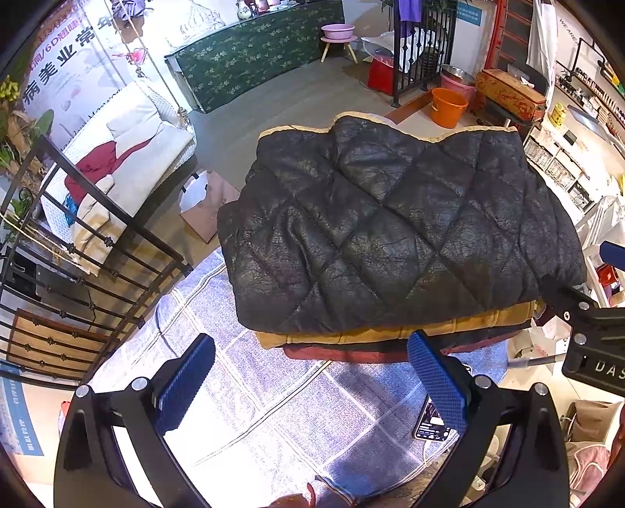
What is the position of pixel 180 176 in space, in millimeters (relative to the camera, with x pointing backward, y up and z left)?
(-1481, 617, 941)

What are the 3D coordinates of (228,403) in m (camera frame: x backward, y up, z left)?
(-0.414, -0.294, 0.169)

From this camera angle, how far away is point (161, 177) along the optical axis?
112.2cm

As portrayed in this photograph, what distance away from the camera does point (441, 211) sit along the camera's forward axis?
193 millimetres

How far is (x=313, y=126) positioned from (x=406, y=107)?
768 millimetres

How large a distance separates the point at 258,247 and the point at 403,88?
1884 mm

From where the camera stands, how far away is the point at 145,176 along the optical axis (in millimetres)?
1060

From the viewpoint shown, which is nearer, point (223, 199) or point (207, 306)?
point (207, 306)

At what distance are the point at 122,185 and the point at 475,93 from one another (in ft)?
8.986

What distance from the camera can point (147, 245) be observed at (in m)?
1.273

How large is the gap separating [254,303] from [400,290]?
5.00 inches

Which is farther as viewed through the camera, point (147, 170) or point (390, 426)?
point (147, 170)

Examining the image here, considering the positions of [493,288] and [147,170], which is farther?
[147,170]

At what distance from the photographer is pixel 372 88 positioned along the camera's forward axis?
5.111ft

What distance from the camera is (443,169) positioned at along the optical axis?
0.712ft

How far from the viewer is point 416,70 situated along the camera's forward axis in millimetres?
1272

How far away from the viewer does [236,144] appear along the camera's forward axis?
4.935 feet

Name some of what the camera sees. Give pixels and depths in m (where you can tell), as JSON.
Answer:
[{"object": "pale blue checked cloth", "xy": [249, 390], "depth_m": 0.415}, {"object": "black iron railing", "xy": [97, 242]}, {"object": "folded jacket", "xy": [390, 234], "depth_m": 0.198}, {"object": "brown paper bag", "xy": [207, 210], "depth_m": 1.003}]
